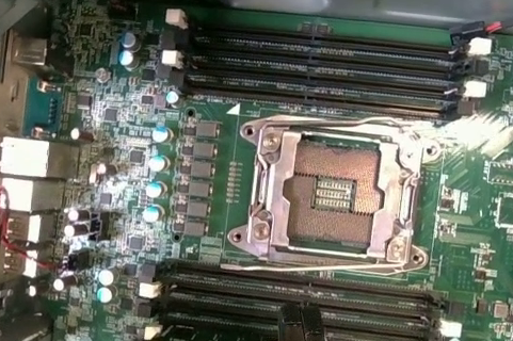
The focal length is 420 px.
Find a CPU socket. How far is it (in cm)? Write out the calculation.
Pixel: (335, 181)
Edge pixels: (253, 186), (415, 200)
Apparent size = √((415 − 253)² + (200 − 186)²) = 163 px
Real size ≈ 8.2 cm
Depth = focal length × real size ÷ apparent size = 420 × 8.2 ÷ 163 = 21.1 cm
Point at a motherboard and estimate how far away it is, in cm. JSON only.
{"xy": [391, 176], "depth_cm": 20.9}
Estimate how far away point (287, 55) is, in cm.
21.5
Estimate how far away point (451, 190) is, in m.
0.212
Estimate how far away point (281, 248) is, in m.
0.216
